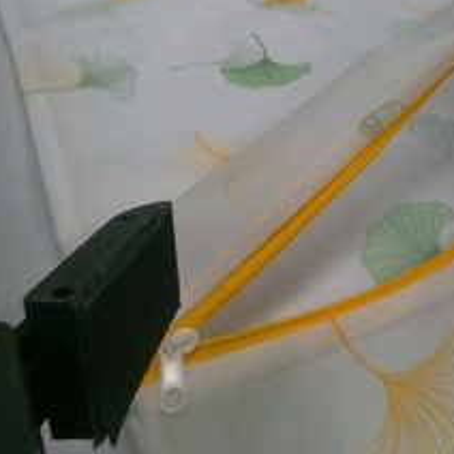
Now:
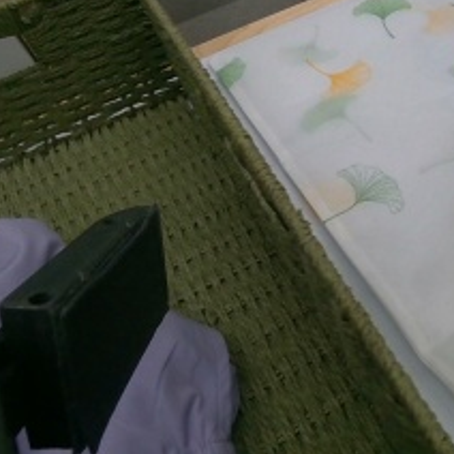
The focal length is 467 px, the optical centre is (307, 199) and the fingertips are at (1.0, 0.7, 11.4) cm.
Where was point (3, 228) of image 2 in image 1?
out of view
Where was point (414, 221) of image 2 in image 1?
[134, 111]
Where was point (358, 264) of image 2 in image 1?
[38, 135]
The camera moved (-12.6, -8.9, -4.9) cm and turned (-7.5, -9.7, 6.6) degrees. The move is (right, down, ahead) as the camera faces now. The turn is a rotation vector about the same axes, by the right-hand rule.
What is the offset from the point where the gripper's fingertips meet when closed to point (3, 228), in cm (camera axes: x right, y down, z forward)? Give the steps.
In image 1: out of view, so can't triangulate
Estimated depth ≈ 24.3 cm
Right of the camera ≈ -16.0 cm
Down from the camera ≈ 1.5 cm
From the fingertips = (right, down, depth) - fingertips = (-16.0, 1.5, 24.3) - (1.0, 0.7, 11.4) = (-17.0, 0.8, 12.9) cm
Would closing now pinch that exact spot? no
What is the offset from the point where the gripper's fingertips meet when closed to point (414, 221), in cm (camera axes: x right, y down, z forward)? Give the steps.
In image 1: (134, 111)
Lens distortion: small
Corrected for the turn = (134, 111) rotated by (7.5, 9.7, -6.6) degrees = (203, 68)
Shift in x = 203 - 414 = -211 px
Pixels from centre = 203 - 307 = -104 px
Depth = (focal length * move right - pixels from centre * move ahead) / shift = (467 * (-12.6) - (-104) * (-4.9)) / (-211) = (-5884.2 - 509.6) / (-211) = -6393.8 / (-211) = 30.3 cm
Right of the camera = (x - centre x) * depth / focal length = (414 - 307) * 30.3 / 467 = 6.9 cm
Down from the camera = (y - centre y) * depth / focal length = (221 - 199) * 30.3 / 467 = 1.4 cm
From the fingertips = (right, down, depth) - fingertips = (6.9, 1.4, 30.3) - (1.0, 0.7, 11.4) = (5.9, 0.7, 18.9) cm
Would closing now pinch that exact spot? no
